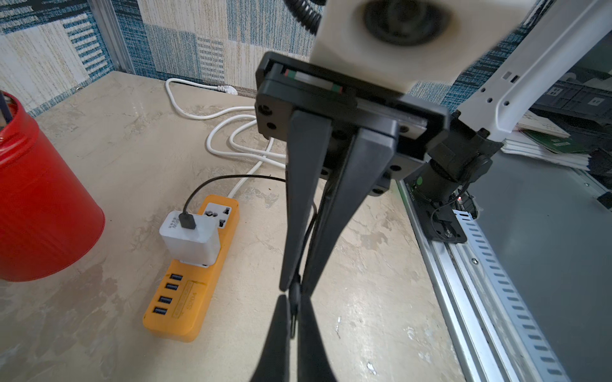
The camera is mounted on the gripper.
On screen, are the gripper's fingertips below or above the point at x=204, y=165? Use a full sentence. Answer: In the image, the gripper's fingertips are below the point at x=204, y=165.
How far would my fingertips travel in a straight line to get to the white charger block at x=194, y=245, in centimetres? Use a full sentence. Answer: The straight-line distance between the gripper tips and the white charger block at x=194, y=245 is 15.8 centimetres.
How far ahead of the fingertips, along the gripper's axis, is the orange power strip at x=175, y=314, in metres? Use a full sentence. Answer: Ignoring sideways offset, the orange power strip at x=175, y=314 is ahead of the fingertips along the tool axis by 0.071 metres.
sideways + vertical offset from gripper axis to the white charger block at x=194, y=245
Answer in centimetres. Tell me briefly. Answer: Move the gripper 10.2 centimetres left and 6.0 centimetres down.
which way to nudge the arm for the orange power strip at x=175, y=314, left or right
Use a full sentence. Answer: Relative to the gripper, the orange power strip at x=175, y=314 is on the left.
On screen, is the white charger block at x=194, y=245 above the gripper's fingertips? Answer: Yes.
